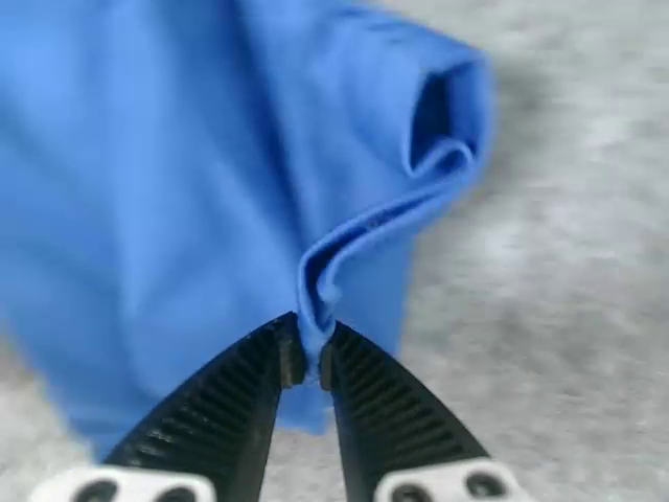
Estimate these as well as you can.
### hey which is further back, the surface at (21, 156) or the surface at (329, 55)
surface at (21, 156)

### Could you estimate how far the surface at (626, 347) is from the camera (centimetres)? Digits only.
16.0

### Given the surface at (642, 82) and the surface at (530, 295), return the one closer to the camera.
surface at (642, 82)

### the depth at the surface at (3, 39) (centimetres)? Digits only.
13.4

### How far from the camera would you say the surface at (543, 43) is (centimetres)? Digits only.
12.3

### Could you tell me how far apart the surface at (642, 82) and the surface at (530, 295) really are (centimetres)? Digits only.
6.9

